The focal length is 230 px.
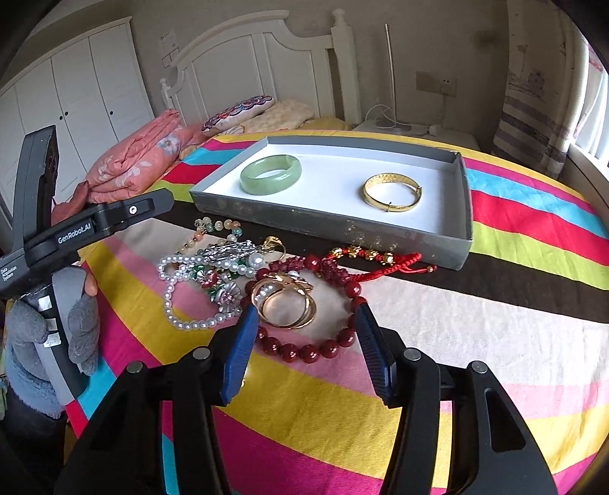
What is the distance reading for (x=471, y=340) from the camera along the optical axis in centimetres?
11.5

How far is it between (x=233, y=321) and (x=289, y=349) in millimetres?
50

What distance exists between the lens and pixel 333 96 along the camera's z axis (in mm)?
923

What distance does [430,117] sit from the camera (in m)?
0.788

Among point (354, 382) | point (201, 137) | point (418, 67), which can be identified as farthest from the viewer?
point (201, 137)

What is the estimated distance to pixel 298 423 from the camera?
0.104 meters

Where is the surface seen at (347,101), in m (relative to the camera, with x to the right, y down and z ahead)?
(0.186, -0.677, 0.893)

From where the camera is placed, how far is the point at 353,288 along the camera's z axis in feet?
0.494

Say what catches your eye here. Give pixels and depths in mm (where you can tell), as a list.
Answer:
- green jade bangle [270,173]
- dark red bead bracelet [304,351]
- gold bangle [392,191]
- pearl strand [179,294]
- red cord bracelet [377,258]
- white floor [331,188]: 254 mm

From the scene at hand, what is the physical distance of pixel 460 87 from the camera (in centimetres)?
62.2

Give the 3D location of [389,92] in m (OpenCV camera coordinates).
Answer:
(0.363, -0.695, 0.806)

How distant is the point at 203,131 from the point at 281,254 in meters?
1.052

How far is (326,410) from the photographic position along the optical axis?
4.21 inches

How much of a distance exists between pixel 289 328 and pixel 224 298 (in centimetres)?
5.3

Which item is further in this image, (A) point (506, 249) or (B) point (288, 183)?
(B) point (288, 183)

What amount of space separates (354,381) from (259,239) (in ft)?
0.485

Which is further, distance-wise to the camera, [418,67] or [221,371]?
[418,67]

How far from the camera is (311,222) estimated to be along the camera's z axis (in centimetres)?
19.0
